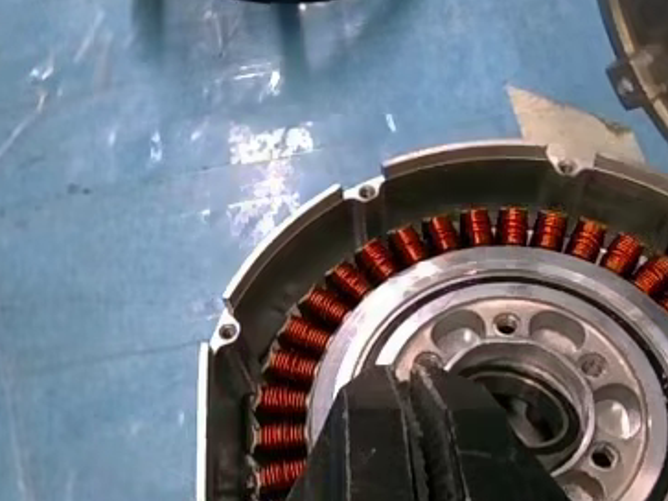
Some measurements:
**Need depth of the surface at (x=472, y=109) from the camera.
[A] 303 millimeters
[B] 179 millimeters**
[B]

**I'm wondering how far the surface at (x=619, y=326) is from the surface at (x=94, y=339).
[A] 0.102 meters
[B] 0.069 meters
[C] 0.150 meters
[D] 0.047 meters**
[A]

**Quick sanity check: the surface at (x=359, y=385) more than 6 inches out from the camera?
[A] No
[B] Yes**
[A]

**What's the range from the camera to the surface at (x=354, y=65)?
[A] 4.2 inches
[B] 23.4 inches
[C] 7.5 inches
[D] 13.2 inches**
[C]

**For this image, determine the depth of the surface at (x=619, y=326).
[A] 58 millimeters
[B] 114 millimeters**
[B]

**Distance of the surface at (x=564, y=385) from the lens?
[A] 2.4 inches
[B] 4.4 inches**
[B]

